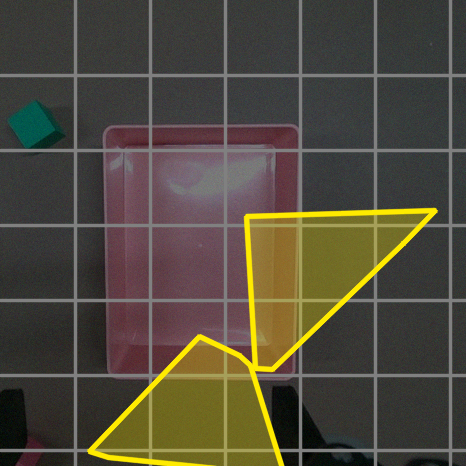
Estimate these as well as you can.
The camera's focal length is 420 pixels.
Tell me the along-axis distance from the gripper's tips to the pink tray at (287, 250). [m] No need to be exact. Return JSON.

{"answer_m": 0.39}

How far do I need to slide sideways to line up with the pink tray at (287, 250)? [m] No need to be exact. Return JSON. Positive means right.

{"right_m": 0.16}

